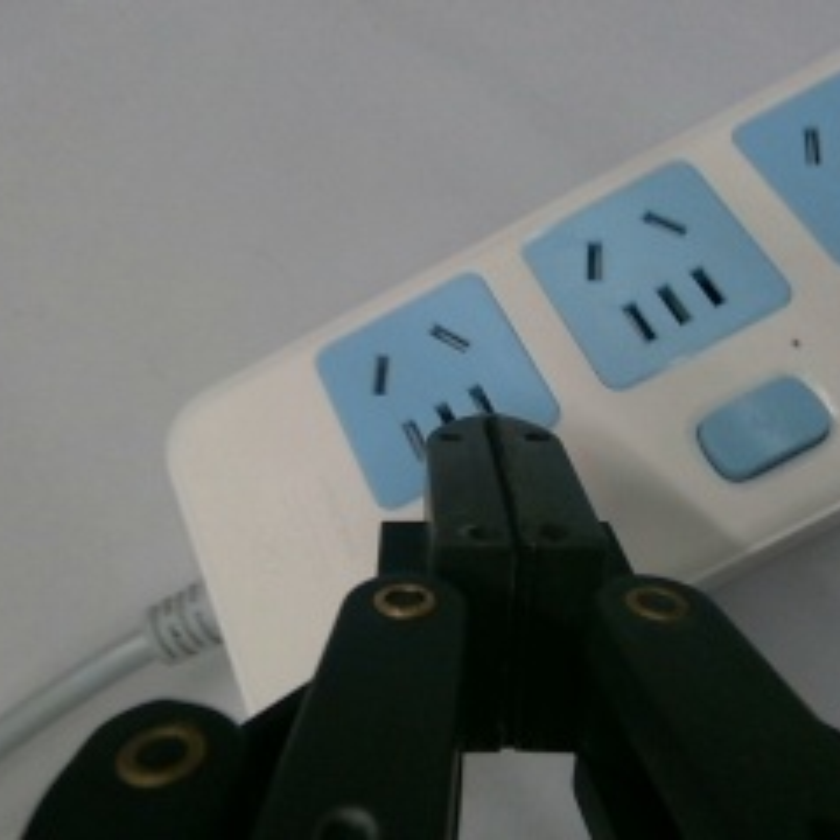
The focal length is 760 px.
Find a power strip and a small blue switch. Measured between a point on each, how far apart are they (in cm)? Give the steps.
Power strip: at (799, 306), depth ≈ 12.1 cm
Small blue switch: at (771, 421), depth ≈ 11.6 cm
Gap in the image plane ≈ 2.0 cm
Depth gap = 12.1 - 11.6 = 0.5 cm
Distance = √(gap in the image plane² + depth gap²) = √(2.0² + 0.5²) = 2.1 cm
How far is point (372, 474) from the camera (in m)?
0.129
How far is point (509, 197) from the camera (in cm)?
17.5
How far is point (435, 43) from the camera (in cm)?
19.6
